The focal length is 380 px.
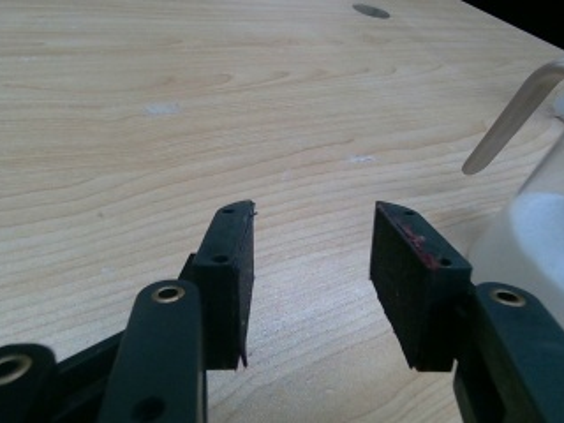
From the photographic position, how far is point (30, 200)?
0.166m

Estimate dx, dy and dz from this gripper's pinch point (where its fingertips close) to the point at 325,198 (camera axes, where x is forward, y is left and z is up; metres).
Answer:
(0.092, -0.015, 0.015)

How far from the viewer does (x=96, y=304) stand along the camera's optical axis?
0.138 meters

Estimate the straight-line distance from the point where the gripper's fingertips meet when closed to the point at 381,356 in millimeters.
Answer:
64

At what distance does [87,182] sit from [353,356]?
0.466 ft

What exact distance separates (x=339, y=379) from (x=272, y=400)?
0.026 metres

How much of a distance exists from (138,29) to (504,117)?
0.280 m

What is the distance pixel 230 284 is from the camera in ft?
0.240

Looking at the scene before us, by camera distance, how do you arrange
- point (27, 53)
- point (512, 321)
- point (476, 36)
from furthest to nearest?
point (476, 36) → point (27, 53) → point (512, 321)

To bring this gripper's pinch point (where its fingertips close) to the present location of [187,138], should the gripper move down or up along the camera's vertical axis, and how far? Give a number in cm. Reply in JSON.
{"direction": "up", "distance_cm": 5.0}

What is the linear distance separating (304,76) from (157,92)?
4.71 inches

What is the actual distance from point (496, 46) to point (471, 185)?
33.9 centimetres

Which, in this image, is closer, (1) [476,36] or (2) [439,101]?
(2) [439,101]

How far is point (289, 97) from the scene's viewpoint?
27.8cm

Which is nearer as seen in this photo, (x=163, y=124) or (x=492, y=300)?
(x=492, y=300)

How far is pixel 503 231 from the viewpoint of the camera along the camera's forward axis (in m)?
0.165

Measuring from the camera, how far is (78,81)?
239 mm

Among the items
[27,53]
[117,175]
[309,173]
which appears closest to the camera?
[117,175]

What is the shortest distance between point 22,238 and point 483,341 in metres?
0.163

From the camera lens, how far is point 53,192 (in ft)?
0.562

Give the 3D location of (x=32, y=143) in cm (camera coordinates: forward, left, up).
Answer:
(19.1, 12.7, 3.5)

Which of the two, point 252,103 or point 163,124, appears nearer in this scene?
point 163,124

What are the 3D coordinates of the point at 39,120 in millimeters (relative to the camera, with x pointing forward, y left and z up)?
(205, 132, 49)

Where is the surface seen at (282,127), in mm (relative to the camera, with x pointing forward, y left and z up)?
(247, -1, 54)

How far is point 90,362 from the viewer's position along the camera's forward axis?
0.061m

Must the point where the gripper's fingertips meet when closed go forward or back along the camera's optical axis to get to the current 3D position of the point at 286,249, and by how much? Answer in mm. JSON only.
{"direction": "forward", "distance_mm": 61}

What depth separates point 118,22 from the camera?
0.315 meters
